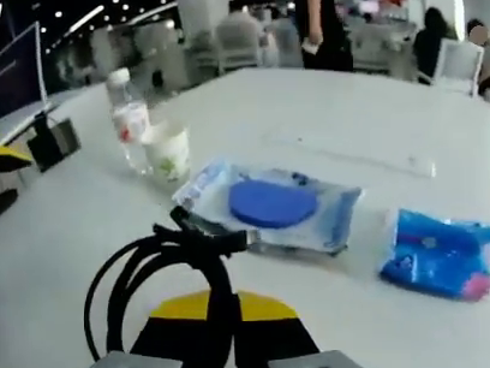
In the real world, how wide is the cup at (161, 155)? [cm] approximately 5.9 centimetres
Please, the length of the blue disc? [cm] approximately 10.0 centimetres
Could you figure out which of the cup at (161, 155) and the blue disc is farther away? the cup
